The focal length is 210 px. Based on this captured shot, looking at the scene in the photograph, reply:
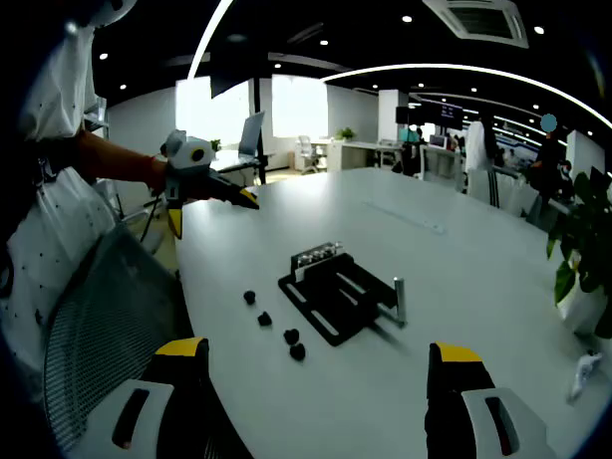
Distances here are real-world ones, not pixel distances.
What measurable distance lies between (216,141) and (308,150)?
2.242 metres

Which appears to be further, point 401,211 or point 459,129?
point 459,129

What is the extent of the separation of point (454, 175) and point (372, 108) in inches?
183.95

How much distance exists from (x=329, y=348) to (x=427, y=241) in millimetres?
366

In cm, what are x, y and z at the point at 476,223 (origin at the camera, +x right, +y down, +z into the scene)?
(57.6, -3.3, 54.6)

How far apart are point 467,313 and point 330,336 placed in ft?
0.743

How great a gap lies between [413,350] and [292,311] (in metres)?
0.175

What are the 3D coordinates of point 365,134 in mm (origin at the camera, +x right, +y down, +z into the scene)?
(1823, -3001, 5997)

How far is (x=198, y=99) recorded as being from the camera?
319.4cm

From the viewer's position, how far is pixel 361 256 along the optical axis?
0.404 m

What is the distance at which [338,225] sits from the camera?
53.3cm

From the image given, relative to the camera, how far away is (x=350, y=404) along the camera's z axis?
0.517 ft

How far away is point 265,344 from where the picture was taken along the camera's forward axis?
9.23 inches

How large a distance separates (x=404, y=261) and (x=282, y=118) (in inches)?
195.88

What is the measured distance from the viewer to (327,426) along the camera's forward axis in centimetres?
13.7

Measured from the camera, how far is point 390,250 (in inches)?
16.56

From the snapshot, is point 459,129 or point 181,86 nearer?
point 459,129

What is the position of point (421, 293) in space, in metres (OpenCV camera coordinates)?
(0.189, 0.102, 0.299)

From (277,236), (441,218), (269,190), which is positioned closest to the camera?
(277,236)

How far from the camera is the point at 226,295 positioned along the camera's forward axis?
12.41 inches

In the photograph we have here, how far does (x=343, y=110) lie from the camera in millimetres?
5259

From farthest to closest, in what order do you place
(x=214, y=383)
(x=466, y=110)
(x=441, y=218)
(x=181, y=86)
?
(x=466, y=110), (x=181, y=86), (x=441, y=218), (x=214, y=383)

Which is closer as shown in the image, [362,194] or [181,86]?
[362,194]
